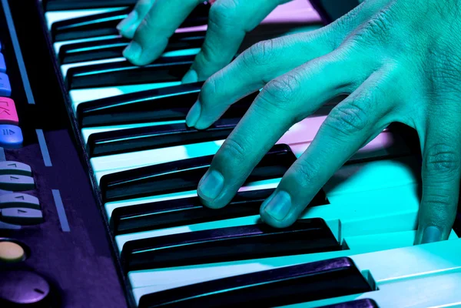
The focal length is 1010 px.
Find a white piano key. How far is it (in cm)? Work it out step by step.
Location: (210, 148)
Opposite edges: (90, 159), (399, 138)
Apparent size = √((399 − 90)² + (159 − 138)²) = 310 px
True size ≈ 13.1 cm
Depth = focal length × true size ÷ apparent size = 1010 × 13.1 ÷ 310 = 42.7 cm
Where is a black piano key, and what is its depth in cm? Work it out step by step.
Location: (229, 244)
Opposite edges: (121, 255), (332, 235)
Apparent size = √((332 − 121)² + (255 − 235)²) = 212 px
True size ≈ 7.9 cm
Depth = focal length × true size ÷ apparent size = 1010 × 7.9 ÷ 212 = 37.6 cm
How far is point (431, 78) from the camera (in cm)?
40.7
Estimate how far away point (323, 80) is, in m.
0.404
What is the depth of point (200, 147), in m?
0.431
